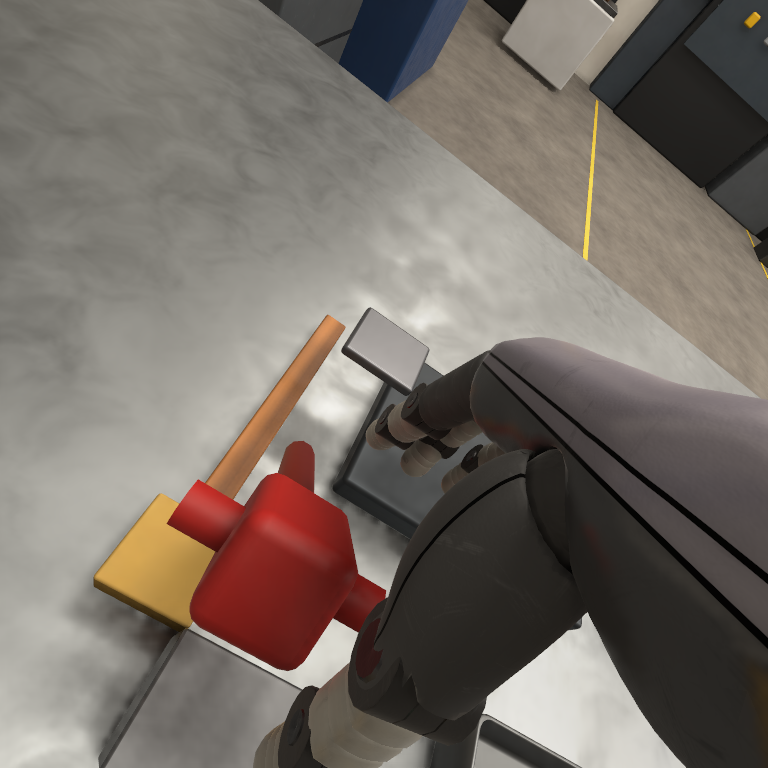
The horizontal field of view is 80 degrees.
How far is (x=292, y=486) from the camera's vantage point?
154mm

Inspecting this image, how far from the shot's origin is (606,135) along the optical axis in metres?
5.059

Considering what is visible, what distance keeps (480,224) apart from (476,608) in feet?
2.327

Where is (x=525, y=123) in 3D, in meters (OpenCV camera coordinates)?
(1.208, -2.225, 3.890)

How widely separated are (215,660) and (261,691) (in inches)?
1.12

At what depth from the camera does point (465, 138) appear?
3.098 meters

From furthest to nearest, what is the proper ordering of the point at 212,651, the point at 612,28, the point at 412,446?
the point at 612,28
the point at 212,651
the point at 412,446

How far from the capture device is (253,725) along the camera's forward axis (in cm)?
22.4

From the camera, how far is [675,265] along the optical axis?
3.902m

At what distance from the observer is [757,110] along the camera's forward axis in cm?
530.0

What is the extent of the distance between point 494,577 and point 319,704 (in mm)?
58

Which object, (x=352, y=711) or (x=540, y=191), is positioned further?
(x=540, y=191)

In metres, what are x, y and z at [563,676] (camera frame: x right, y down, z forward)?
(0.149, 0.243, 0.378)

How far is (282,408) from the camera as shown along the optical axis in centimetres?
36.1

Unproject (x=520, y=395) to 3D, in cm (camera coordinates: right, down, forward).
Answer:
(2.8, 0.2, 9.5)

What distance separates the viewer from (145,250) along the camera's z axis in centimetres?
39.2

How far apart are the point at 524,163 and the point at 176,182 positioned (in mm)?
3514

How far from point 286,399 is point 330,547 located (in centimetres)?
25.2

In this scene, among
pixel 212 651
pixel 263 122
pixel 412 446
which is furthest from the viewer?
pixel 263 122

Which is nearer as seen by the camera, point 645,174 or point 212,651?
point 212,651

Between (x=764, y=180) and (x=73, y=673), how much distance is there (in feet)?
25.783

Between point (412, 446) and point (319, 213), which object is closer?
point (412, 446)

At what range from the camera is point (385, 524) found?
37.0 cm
